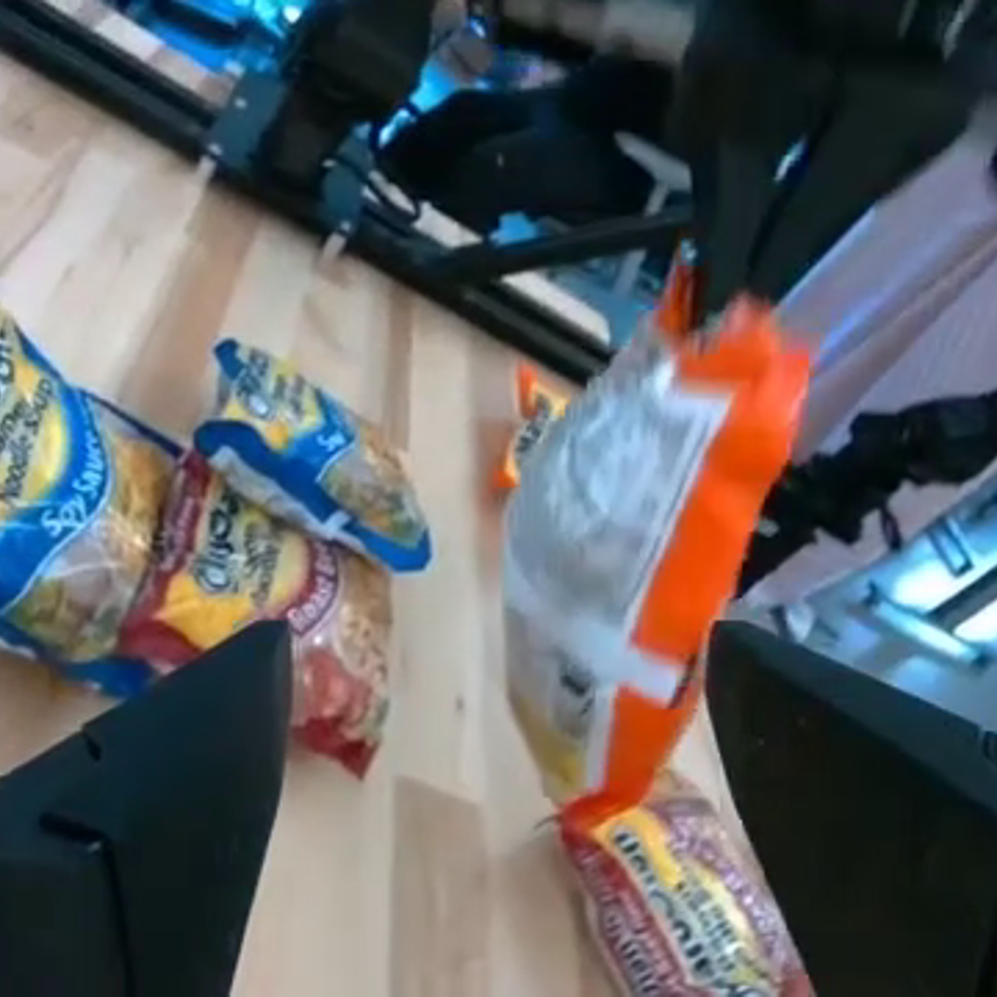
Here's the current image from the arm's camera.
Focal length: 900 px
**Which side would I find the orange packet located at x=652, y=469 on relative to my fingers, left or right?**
It's right for the orange packet located at x=652, y=469.

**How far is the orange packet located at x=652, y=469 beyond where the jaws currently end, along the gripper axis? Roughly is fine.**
Around 4 inches forward.

